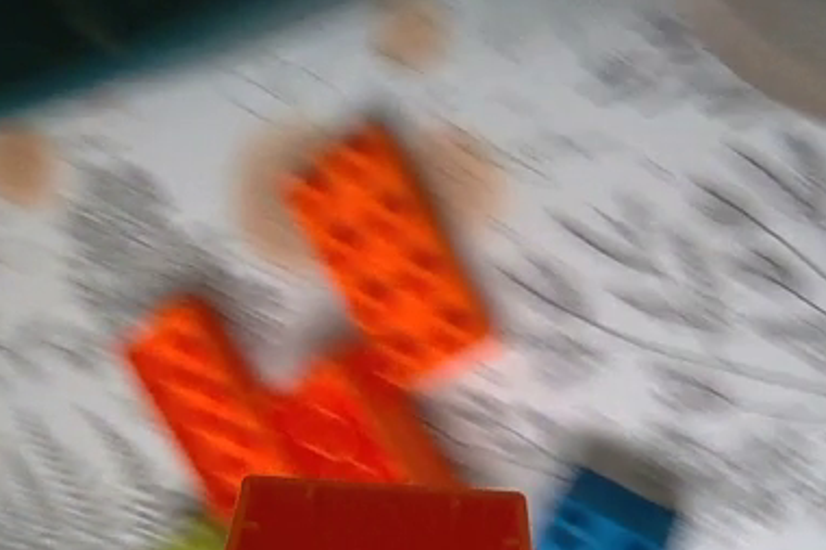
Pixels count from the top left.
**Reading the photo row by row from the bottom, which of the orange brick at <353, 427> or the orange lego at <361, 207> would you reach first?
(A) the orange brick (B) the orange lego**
A

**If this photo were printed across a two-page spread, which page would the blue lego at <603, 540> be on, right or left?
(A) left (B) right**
B

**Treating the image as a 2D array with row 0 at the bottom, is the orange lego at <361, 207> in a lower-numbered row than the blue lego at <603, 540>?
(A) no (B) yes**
A

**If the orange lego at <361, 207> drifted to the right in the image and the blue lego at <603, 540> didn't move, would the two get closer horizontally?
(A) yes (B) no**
A

